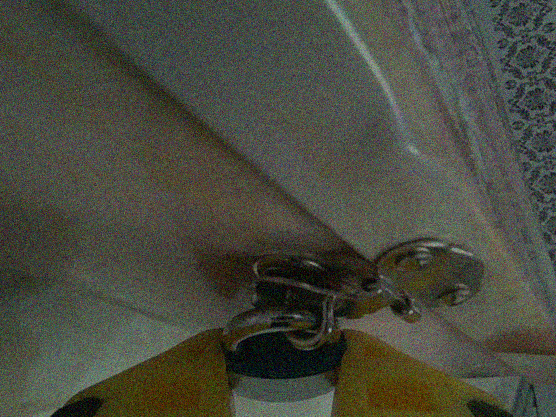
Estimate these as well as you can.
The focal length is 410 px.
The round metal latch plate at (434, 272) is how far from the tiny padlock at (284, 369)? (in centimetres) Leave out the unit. 3.5
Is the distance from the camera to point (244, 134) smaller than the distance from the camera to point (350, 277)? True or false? true
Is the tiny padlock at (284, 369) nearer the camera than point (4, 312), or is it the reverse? tiny padlock at (284, 369)
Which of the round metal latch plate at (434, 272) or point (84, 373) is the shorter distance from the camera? round metal latch plate at (434, 272)
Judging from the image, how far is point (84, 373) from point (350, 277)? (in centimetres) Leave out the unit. 8.8
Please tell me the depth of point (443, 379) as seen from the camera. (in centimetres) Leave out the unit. 7.0
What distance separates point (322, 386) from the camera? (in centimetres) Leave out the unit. 8.2
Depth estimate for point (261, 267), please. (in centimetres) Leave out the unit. 7.2
